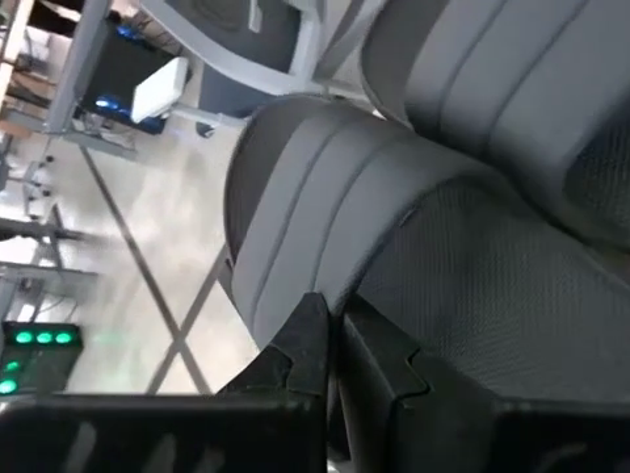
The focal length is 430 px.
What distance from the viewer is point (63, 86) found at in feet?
7.755

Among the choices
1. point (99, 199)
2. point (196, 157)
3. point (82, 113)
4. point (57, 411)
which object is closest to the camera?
point (57, 411)

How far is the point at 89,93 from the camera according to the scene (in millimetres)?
2390

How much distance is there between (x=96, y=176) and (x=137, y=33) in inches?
50.88

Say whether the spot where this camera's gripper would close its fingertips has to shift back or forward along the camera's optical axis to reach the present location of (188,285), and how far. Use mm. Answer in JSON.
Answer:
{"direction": "forward", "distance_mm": 2010}

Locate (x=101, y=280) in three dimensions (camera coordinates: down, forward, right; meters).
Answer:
(0.300, 2.808, -1.456)

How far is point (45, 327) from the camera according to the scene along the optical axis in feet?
8.835

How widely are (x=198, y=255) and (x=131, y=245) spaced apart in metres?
0.766

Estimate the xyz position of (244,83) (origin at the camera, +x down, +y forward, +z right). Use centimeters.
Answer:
(-37.4, 103.7, -17.4)

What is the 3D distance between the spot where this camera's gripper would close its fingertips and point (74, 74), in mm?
2740

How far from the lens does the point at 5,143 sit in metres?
3.592

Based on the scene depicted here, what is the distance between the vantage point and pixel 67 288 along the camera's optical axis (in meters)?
2.993

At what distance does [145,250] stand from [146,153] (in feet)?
2.199

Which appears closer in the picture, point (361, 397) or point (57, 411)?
point (57, 411)

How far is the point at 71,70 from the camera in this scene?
89.93 inches

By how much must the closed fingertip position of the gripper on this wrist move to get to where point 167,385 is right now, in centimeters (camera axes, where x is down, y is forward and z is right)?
(72.6, 196.6, -74.5)

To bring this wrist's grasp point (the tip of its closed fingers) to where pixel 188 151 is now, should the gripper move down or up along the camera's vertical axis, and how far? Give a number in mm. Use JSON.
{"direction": "up", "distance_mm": 494}

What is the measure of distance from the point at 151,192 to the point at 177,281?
69.2 cm

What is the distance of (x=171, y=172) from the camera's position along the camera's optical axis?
2.441 metres

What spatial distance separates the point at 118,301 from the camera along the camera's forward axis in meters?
2.591

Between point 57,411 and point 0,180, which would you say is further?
point 0,180

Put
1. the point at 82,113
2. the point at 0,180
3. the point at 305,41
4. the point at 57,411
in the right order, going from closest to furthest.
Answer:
the point at 57,411, the point at 305,41, the point at 82,113, the point at 0,180

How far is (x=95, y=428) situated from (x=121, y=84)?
9.092 ft

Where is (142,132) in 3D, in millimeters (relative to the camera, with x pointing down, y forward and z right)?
(-701, 2798, -1163)

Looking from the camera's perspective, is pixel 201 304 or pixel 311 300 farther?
pixel 201 304

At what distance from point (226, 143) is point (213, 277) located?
0.669 m

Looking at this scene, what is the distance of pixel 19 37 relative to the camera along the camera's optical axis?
2.224 m
